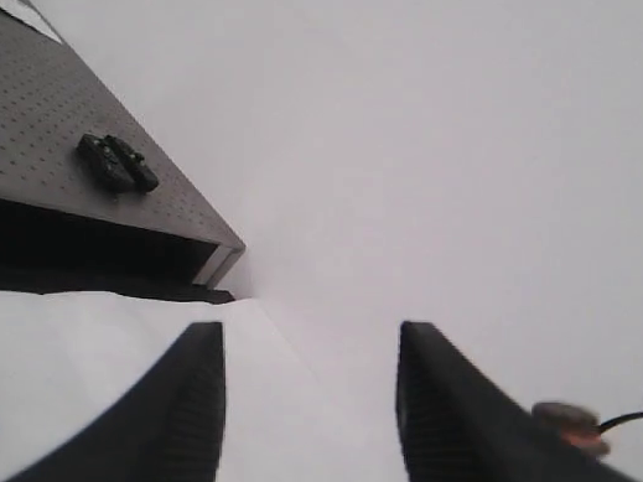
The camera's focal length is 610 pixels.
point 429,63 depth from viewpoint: 82.5 centimeters
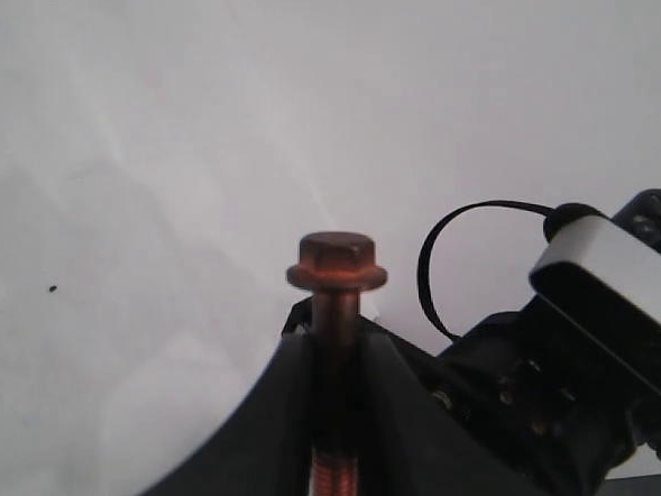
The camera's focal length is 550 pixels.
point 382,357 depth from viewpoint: 10.3 centimeters
